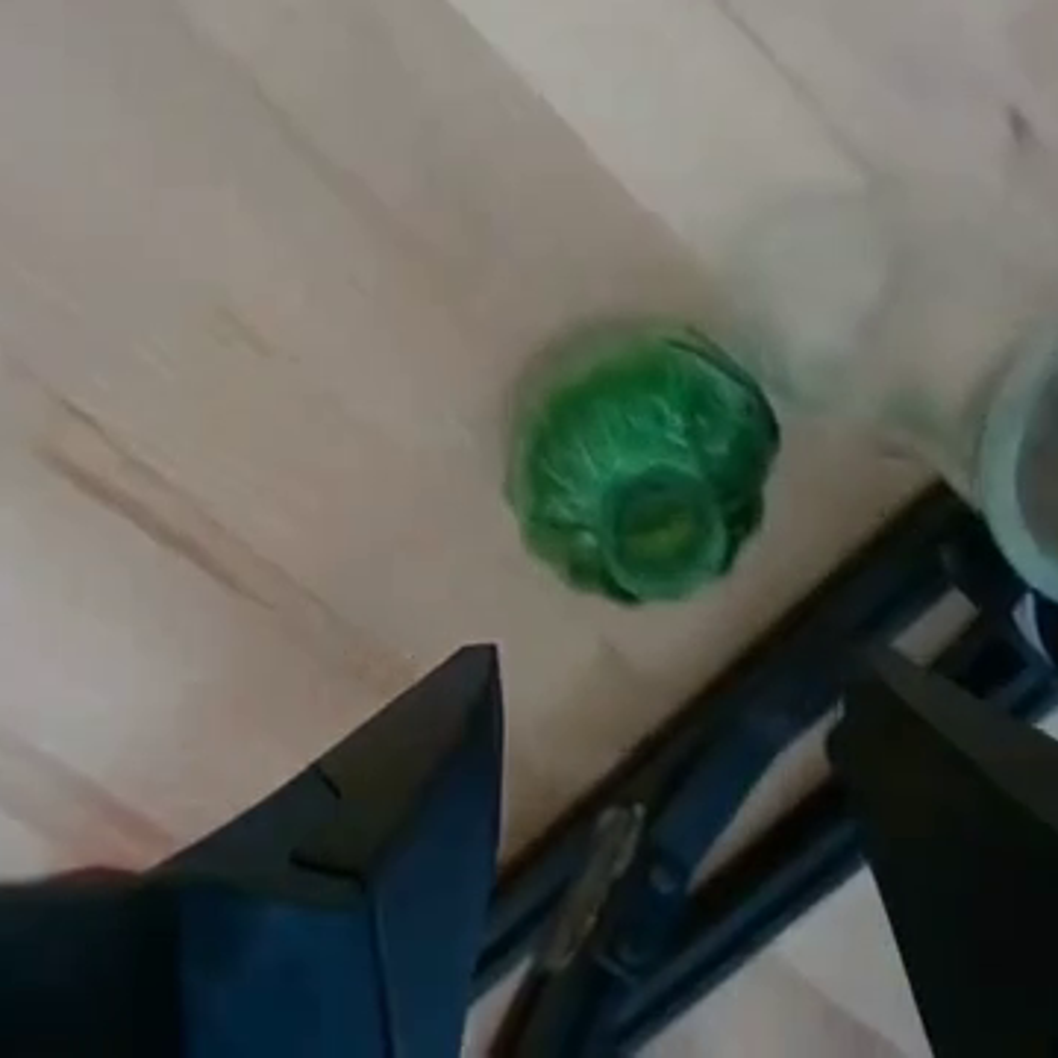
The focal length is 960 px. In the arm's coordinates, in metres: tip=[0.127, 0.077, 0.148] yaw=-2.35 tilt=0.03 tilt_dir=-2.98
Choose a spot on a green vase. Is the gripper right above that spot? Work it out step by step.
Green vase: pixel (648, 468)
Going straight down, the gripper lands at: (641, 447)
Offset right in the picture: about 0.001 m
Offset up in the picture: about -0.004 m
Picture right, in the arm's axes = (cos(yaw), sin(yaw)) = (cos(-2.35), sin(-2.35)) = (-0.703, -0.711)
Picture up, in the arm's axes = (-sin(yaw), cos(yaw)) = (0.711, -0.703)
Move = offset right * picture right + offset up * picture up = 0.001 * (-0.703, -0.711) + (-0.004) * (0.711, -0.703) = (-0.004, 0.002) m
New position = tip + move = (0.127, 0.077) + (-0.004, 0.002) = (0.123, 0.079) m
Distance to move = sqrt((-0.004)^2 + 0.002^2) = 0.004 m
Lined up (within 0.02 m)? 0.004 < 0.02, so yes
